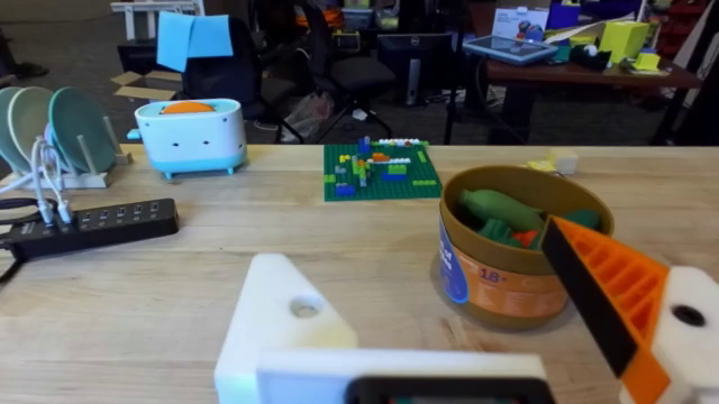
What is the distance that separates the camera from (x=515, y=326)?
35.4cm

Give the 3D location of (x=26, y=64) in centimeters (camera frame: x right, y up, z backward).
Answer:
(-311.7, 134.0, -386.5)

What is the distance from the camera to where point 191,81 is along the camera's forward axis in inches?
76.30

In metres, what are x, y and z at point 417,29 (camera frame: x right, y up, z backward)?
(0.458, 1.326, -3.072)

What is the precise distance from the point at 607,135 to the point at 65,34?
5.786 m

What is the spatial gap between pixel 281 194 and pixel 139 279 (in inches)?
7.81

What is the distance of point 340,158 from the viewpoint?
615mm

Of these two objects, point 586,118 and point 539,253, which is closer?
point 539,253

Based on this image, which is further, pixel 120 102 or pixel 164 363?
pixel 120 102

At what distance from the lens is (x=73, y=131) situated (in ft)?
1.696

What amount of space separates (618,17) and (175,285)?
2.120 metres

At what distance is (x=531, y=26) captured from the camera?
163.8 cm

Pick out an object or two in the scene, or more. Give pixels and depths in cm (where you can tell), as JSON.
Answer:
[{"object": "bare white holder", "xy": [287, 314]}, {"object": "bucket", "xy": [522, 253], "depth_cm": 30.1}]

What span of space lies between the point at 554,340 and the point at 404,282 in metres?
0.141

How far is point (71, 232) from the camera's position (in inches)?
16.77

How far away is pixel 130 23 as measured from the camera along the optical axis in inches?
120.69

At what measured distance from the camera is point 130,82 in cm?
294.7

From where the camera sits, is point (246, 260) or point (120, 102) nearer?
point (246, 260)
